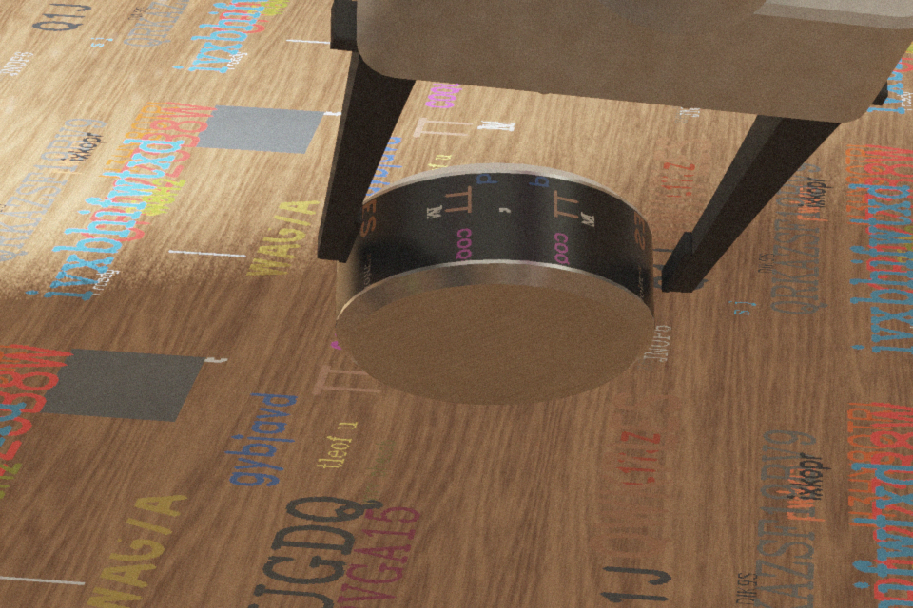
Work out how far the can seen at (x=496, y=285) is from the camera's viewpoint. (in m) -> 0.889 metres.
Out of pixel (x=374, y=406) and pixel (x=611, y=87), which one is the farther away? -> Pixel (x=374, y=406).
Estimate depth: pixel (x=69, y=400). (in m) -> 1.259 metres.
